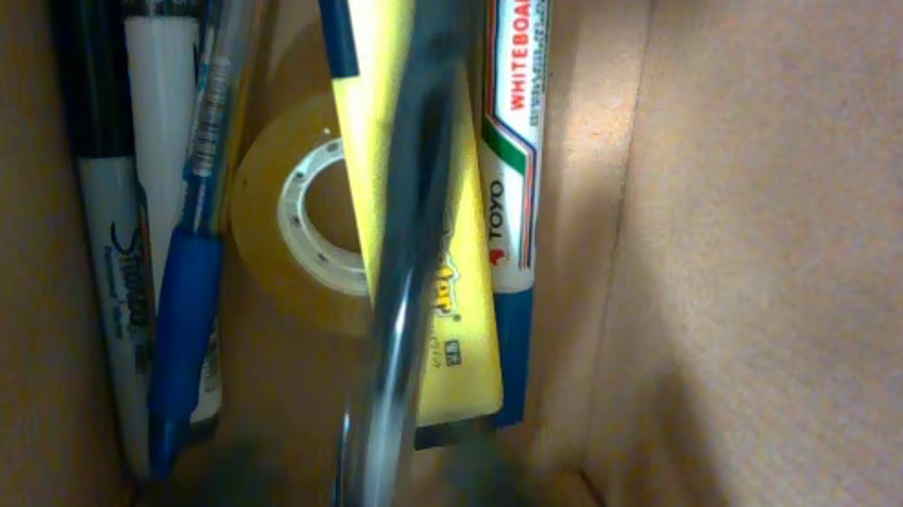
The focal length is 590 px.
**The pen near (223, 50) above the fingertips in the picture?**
Yes.

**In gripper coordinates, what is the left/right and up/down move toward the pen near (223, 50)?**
The alignment correction needed for the pen near (223, 50) in the end effector's frame is 2.9 centimetres to the left and 5.5 centimetres up.

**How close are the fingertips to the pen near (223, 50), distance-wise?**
From the end effector fingertips to the pen near (223, 50) it is 8.1 centimetres.

